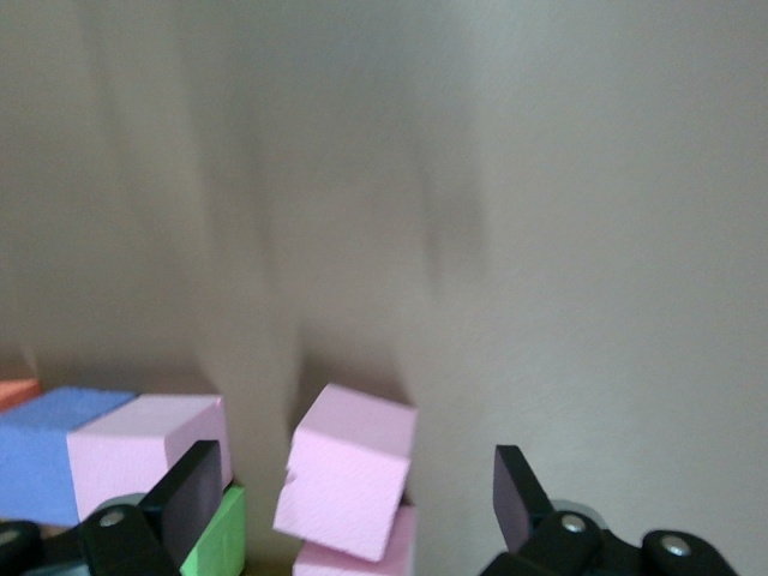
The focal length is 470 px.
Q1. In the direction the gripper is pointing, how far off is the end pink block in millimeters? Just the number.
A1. 62

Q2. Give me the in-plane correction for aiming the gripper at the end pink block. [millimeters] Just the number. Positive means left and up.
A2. (10, -31)

